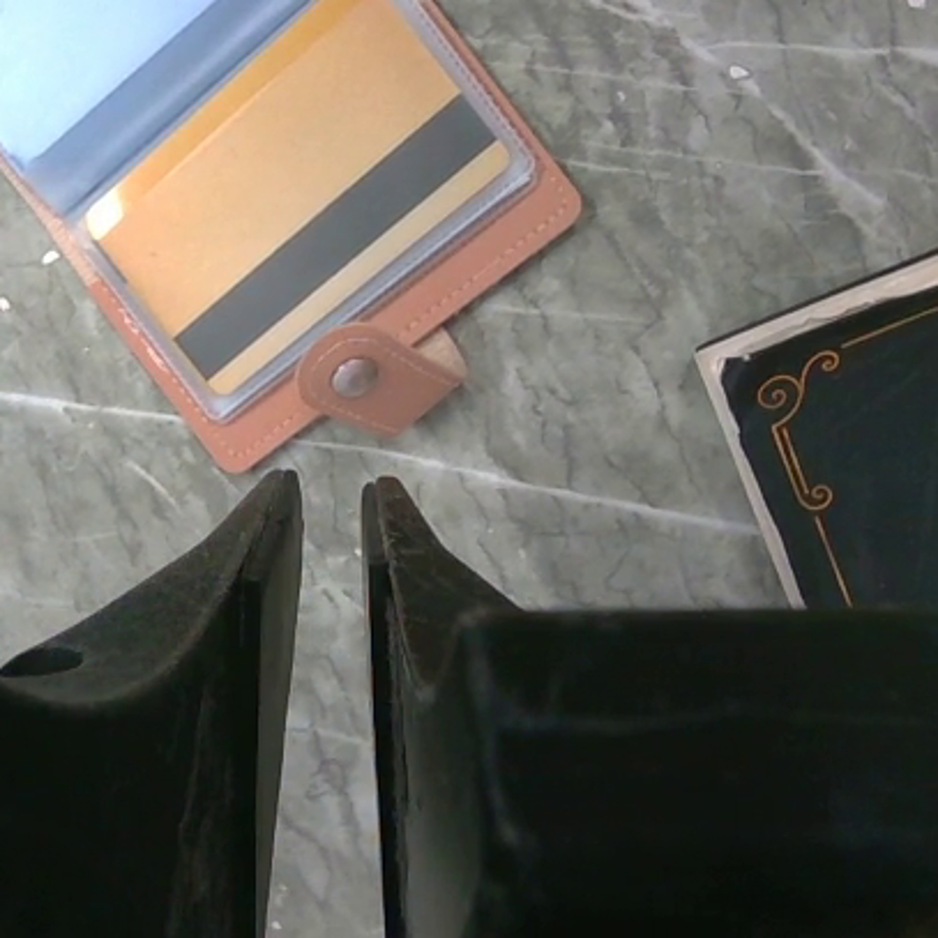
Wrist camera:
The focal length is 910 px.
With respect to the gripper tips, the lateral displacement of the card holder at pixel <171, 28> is 4 cm to the left.
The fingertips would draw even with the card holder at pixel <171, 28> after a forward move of 11 cm.
